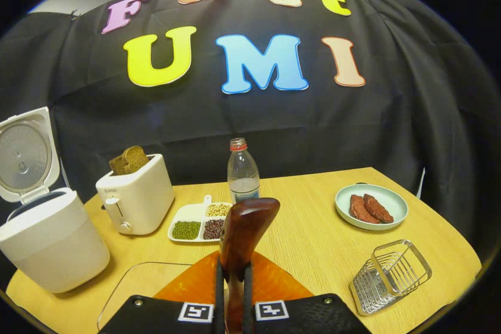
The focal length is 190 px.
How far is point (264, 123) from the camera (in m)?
0.709
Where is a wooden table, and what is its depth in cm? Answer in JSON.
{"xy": [313, 245], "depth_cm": 32.9}
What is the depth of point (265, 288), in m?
0.084
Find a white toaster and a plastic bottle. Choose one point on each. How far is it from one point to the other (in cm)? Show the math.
White toaster: pixel (135, 200), depth ≈ 38.0 cm
Plastic bottle: pixel (242, 177), depth ≈ 35.3 cm
Gap across the image ≈ 23.8 cm
Depth gap = 38.0 - 35.3 = 2.7 cm
Distance = √(gap across the image² + depth gap²) = √(23.8² + 2.7²) = 24.0 cm
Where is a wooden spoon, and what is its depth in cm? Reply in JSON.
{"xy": [245, 224], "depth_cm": 9.1}
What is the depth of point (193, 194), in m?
0.619
